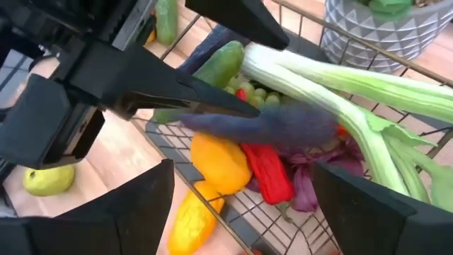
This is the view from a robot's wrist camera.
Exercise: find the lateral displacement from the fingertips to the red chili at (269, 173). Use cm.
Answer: 4 centimetres right
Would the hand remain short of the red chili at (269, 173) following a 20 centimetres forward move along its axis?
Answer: no
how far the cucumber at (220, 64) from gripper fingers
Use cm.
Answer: 17 centimetres
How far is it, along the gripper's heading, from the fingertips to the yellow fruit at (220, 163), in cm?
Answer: 11 centimetres
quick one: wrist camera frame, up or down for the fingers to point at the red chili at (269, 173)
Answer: down
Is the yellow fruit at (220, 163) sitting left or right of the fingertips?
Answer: left
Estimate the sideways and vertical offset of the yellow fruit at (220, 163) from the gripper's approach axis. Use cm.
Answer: 1 centimetre left and 6 centimetres down
